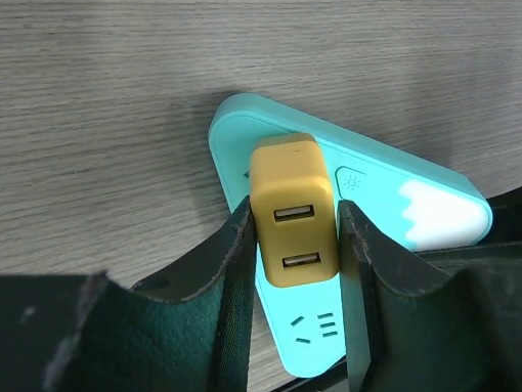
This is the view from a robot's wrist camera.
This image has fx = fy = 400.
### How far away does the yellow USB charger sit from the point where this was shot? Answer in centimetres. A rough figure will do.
13 cm

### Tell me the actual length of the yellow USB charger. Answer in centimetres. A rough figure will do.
5 cm

